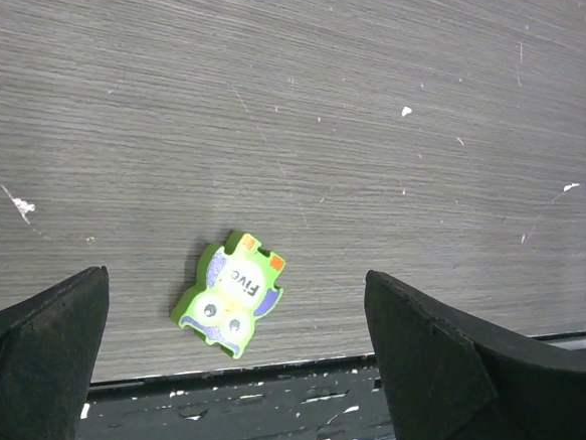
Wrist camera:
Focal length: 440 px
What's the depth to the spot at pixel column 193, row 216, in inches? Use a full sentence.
The camera is separated from the spot at pixel column 193, row 216 by 10.4 inches.
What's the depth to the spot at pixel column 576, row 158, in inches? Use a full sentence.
The camera is separated from the spot at pixel column 576, row 158 by 18.8 inches.
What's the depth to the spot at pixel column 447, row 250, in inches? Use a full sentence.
The camera is separated from the spot at pixel column 447, row 250 by 15.1 inches.
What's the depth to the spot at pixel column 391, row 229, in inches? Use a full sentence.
The camera is separated from the spot at pixel column 391, row 229 by 13.8 inches.
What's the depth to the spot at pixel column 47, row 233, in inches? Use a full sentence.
The camera is separated from the spot at pixel column 47, row 233 by 8.7 inches.
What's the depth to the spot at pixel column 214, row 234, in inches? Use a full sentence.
The camera is separated from the spot at pixel column 214, row 234 by 10.7 inches.
